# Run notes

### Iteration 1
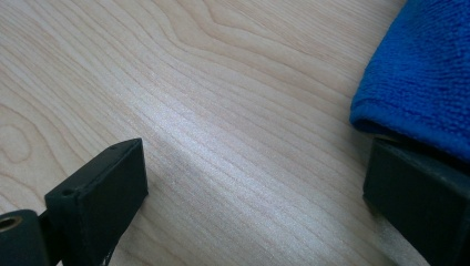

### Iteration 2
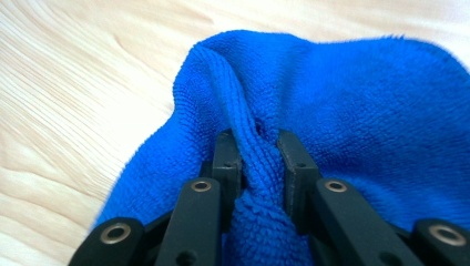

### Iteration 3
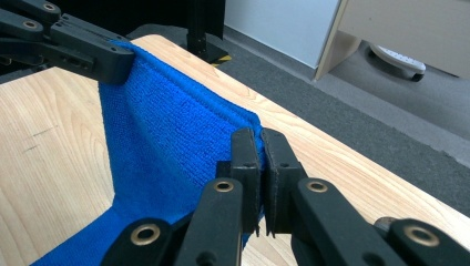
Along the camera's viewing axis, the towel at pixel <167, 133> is 13.9 centimetres out.
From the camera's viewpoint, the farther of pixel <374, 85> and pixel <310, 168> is pixel <374, 85>.
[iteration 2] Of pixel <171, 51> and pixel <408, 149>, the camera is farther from pixel <171, 51>.
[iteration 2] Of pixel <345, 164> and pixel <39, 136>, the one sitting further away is pixel <39, 136>.
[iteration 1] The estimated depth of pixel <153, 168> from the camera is 10.3 centimetres.
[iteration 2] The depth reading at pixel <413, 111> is 9.6 centimetres.
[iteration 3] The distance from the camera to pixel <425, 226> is 5.3 centimetres.
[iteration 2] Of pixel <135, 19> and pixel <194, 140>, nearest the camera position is pixel <194, 140>.
